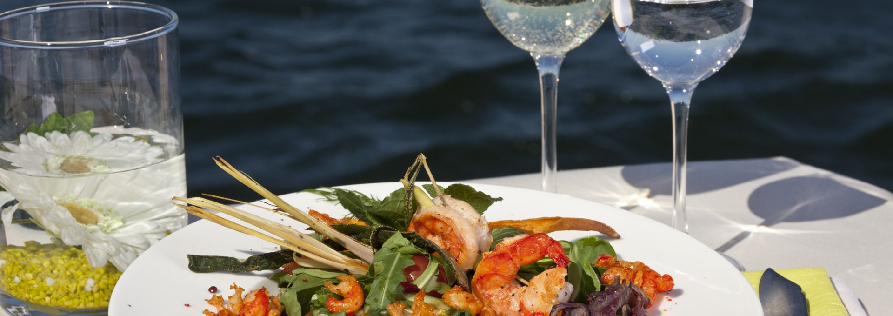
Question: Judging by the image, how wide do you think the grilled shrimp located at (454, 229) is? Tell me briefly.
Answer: Measured across, the grilled shrimp located at (454, 229) comes to 2.3 centimetres.

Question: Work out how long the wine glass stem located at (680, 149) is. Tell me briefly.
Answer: The overall length of the wine glass stem located at (680, 149) works out to 8.0 centimetres.

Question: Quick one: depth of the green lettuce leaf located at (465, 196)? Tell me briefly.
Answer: Along the camera's viewing axis, the green lettuce leaf located at (465, 196) is 63.8 centimetres out.

